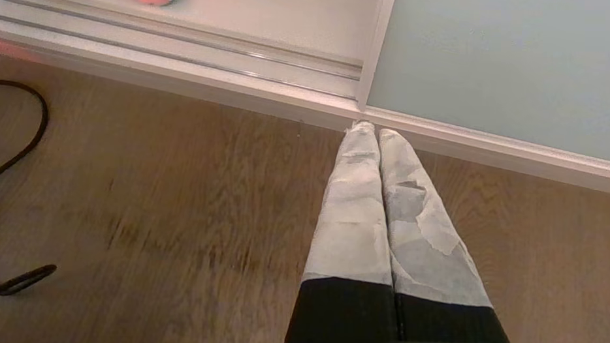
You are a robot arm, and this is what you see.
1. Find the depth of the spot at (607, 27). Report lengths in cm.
42.6 centimetres.
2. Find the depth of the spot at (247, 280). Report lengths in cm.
65.4 centimetres.
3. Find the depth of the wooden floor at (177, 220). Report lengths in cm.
68.7 centimetres.
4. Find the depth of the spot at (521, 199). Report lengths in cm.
70.8 centimetres.
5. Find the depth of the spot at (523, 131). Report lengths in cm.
63.0 centimetres.
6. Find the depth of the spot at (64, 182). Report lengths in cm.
70.7 centimetres.
